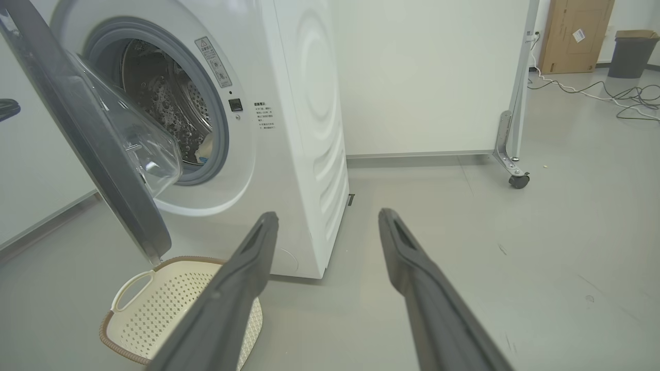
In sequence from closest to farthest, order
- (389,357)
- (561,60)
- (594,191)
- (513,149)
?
(389,357)
(594,191)
(513,149)
(561,60)

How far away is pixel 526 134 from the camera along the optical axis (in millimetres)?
1281

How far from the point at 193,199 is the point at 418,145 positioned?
87.2 cm

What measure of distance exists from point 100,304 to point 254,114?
0.757m

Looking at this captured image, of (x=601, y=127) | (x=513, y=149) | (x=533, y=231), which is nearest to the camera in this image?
(x=533, y=231)

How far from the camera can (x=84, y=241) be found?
996mm

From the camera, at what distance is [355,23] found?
887mm

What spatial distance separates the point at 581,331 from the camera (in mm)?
479

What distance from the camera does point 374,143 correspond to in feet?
3.635

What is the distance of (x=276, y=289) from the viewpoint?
0.674 metres

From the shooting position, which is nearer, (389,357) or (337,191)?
(389,357)

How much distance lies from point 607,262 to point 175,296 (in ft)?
3.526

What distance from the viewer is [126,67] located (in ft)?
1.809

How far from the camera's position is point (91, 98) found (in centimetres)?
25.4

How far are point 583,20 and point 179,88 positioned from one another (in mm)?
3124

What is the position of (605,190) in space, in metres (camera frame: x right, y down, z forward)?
(0.943, 0.014, 0.833)

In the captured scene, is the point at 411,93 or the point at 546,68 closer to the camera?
the point at 411,93

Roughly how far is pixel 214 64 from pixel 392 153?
844 millimetres

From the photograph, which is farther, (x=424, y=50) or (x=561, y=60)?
(x=561, y=60)

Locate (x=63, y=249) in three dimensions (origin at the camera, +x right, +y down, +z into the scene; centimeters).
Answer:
(-106.3, 25.3, 97.0)

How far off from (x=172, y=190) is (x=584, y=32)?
3270mm

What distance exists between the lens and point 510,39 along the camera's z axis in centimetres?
84.0

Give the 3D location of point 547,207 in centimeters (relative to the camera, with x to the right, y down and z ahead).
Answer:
(70.3, 6.8, 80.5)
